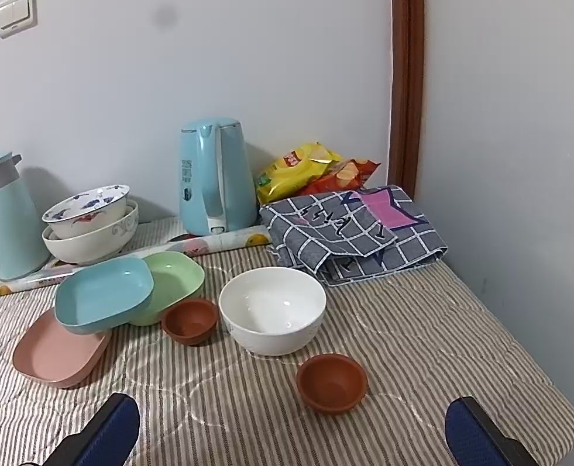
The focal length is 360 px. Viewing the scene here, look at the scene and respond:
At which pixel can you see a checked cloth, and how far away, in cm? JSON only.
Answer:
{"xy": [353, 231], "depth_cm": 58.7}

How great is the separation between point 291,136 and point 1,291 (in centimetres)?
67.4

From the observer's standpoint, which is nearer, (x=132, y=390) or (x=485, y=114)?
(x=132, y=390)

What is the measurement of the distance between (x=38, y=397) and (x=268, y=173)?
1.866 ft

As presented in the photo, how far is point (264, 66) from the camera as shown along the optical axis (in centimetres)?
69.2

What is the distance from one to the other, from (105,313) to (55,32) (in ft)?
1.901

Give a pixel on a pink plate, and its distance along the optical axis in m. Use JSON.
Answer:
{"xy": [60, 354], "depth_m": 0.395}

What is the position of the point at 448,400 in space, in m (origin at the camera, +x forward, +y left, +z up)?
(0.333, -0.178, -0.176)

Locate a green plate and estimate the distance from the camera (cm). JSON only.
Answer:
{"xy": [178, 276], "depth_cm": 54.5}

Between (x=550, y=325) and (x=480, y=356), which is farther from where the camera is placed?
(x=550, y=325)

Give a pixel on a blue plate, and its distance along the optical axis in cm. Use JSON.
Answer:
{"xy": [103, 293], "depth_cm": 46.3}

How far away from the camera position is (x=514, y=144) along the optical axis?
50.1cm

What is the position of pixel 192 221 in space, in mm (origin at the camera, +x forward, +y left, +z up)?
(646, 171, 24)

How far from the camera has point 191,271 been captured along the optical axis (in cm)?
53.3

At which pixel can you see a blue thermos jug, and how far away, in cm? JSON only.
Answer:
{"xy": [4, 214], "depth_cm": 52.5}

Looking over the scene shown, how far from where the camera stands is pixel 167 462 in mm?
278

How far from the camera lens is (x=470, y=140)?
0.612m

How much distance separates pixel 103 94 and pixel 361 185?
21.32 inches

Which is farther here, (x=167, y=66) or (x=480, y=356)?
(x=167, y=66)

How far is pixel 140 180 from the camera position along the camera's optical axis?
0.720 meters

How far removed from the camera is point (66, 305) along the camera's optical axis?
425 mm

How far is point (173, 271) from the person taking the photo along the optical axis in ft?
1.816

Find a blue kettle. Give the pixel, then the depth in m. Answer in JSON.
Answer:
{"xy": [217, 176], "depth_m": 0.554}
